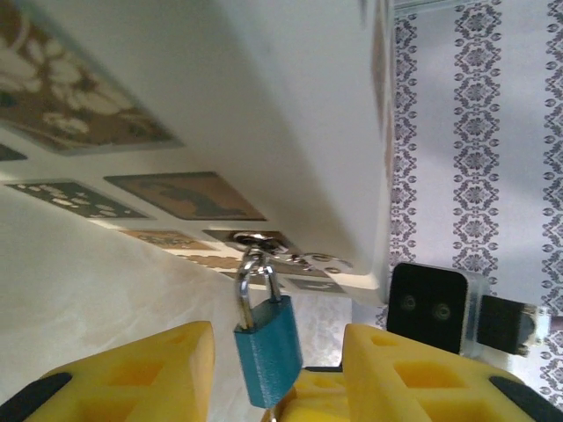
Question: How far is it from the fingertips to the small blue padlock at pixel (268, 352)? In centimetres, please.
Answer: 1.1 cm

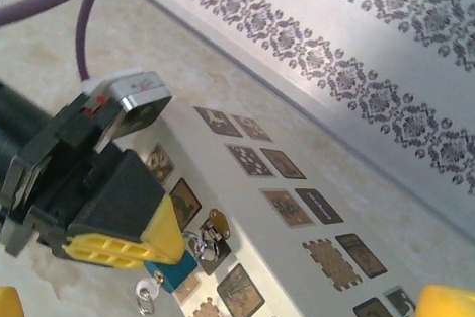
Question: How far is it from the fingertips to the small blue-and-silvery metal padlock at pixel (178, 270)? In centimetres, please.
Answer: 15.2 cm

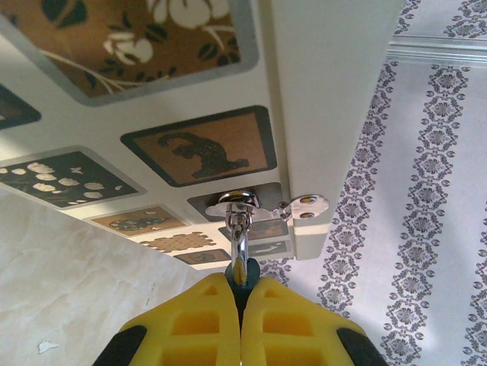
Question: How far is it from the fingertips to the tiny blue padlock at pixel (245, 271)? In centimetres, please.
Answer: 1.3 cm

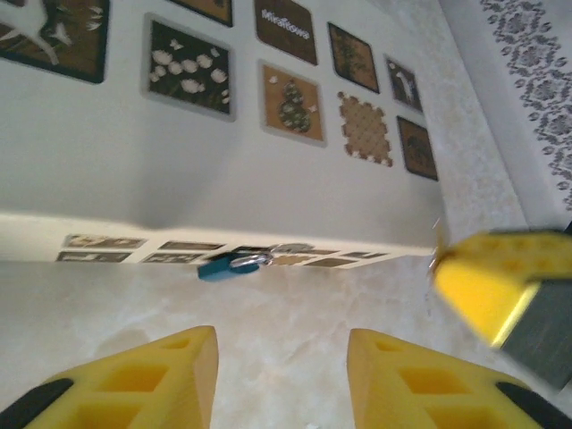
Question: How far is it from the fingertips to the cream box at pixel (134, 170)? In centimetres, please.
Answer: 7.3 cm

